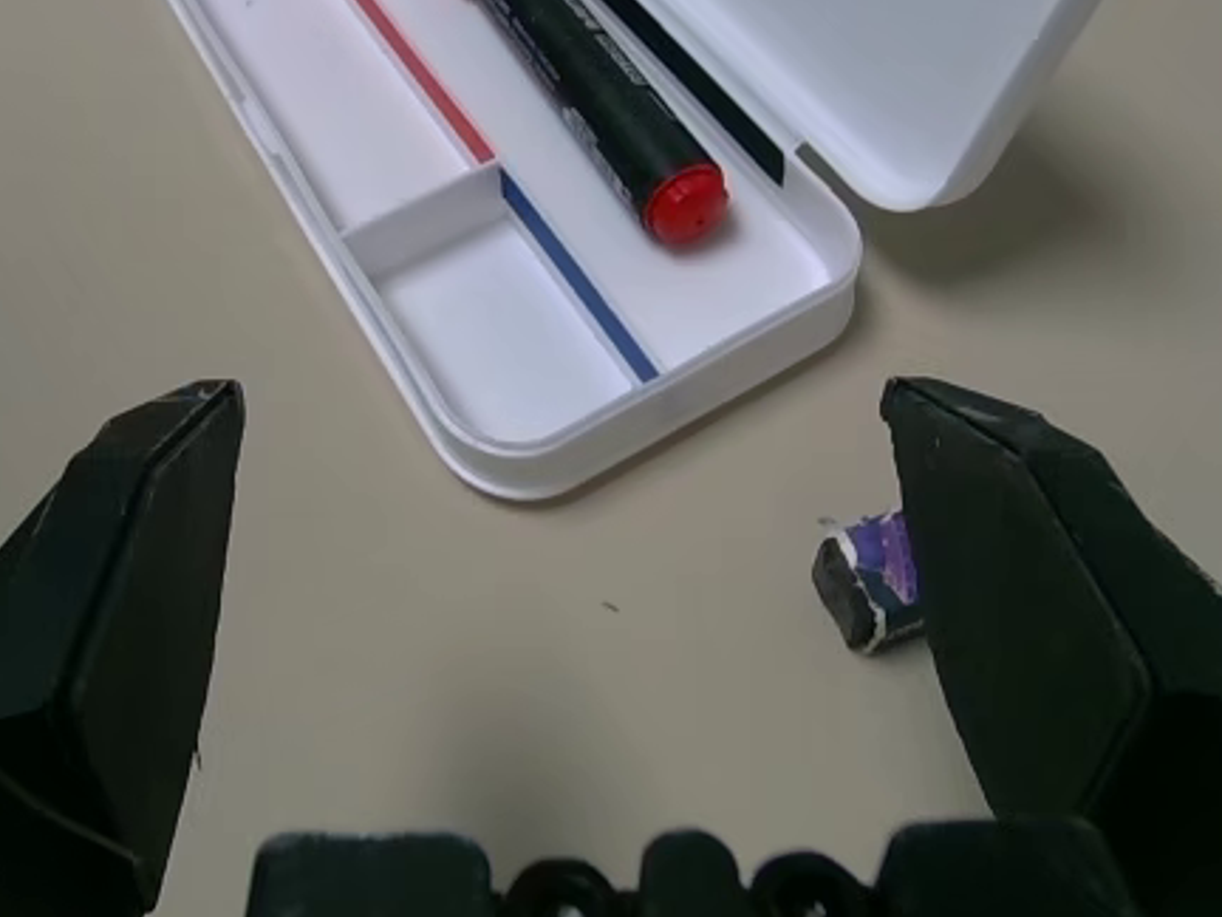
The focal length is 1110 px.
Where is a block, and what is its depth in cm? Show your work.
Pixel: (875, 575)
Endpoints: (854, 524), (880, 646)
Size in the image = √((880 - 854)² + (646 - 524)²) = 125 px
Actual size ≈ 1.8 cm
Distance = focal length · actual size / size in the image = 1110 · 1.8 / 125 = 16.0 cm
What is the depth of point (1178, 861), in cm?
7.6
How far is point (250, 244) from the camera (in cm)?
22.8
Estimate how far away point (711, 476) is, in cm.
18.9
